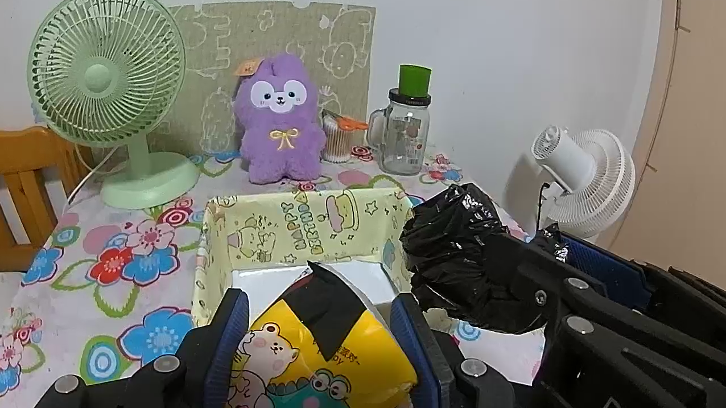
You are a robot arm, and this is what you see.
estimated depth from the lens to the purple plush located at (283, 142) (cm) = 53
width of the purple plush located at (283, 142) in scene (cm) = 12
